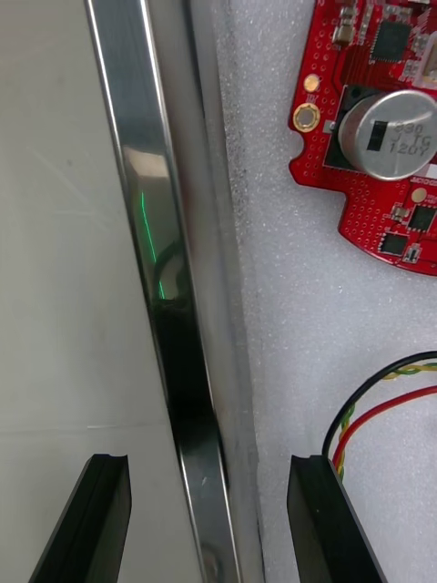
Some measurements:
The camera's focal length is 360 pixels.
(1) Which is at a greater distance from the camera, the circuit board near (x=365, y=214) or pixel (x=96, y=349)? Return JSON.
Solution: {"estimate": "pixel (x=96, y=349)"}
(2) Which is at a greater distance from the camera, pixel (x=376, y=511) or pixel (x=336, y=92)? Return JSON.
Solution: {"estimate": "pixel (x=376, y=511)"}
(3) So how far away from us is pixel (x=85, y=184) in this picture in inches? Return JSON.
Solution: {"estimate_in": 4.1}
(4) From where this photo was taken, how far away is pixel (x=324, y=337) in inches? Return JSON.
Solution: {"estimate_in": 4.2}
(5) depth of pixel (x=314, y=309)
Report lengths in inches. Return JSON.
Solution: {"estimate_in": 4.1}
(6) What's the camera's distance to pixel (x=95, y=212) in inches? Return JSON.
Solution: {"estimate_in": 4.2}
